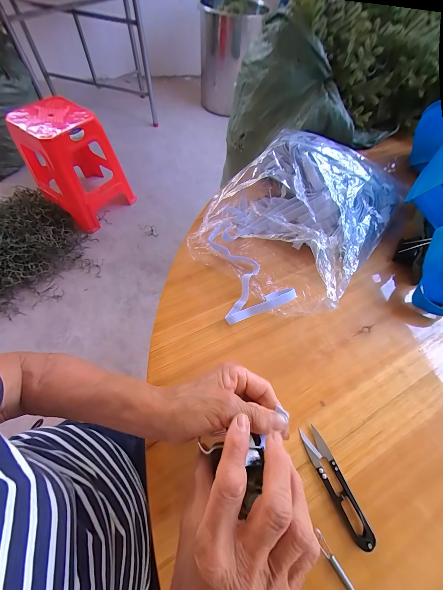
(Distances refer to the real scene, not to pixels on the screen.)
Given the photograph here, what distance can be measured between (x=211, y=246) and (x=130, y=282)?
0.933m

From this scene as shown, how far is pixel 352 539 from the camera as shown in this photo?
223 millimetres

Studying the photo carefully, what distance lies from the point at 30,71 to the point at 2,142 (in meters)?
0.963

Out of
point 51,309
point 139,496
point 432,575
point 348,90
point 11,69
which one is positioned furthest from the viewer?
point 11,69

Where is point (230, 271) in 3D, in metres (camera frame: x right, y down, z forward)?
(0.013, -0.035, 0.357)

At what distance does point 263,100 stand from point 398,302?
52.7 centimetres

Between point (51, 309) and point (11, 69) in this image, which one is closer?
point (51, 309)

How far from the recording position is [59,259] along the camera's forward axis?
48.46 inches

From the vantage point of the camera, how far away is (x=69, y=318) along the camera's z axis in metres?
1.137

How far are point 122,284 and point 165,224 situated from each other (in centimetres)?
81.9

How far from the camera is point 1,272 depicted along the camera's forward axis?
1097 millimetres

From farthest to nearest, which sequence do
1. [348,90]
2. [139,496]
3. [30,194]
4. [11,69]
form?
[11,69]
[30,194]
[348,90]
[139,496]

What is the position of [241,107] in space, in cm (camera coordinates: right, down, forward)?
(5.1, -47.7, 60.9)

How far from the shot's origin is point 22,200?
1.287 m

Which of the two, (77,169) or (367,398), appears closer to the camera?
(367,398)

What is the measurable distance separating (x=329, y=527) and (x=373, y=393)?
0.473 feet

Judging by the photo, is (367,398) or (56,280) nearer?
(367,398)

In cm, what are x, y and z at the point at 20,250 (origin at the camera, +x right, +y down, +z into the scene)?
(-96.4, -21.2, 115.0)

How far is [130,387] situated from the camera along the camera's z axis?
21.6 cm

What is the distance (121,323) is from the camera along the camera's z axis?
1.150 meters

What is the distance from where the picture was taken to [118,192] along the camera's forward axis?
1.403 m

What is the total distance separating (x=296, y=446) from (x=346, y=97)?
68.8cm

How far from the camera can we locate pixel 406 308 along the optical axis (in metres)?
0.352
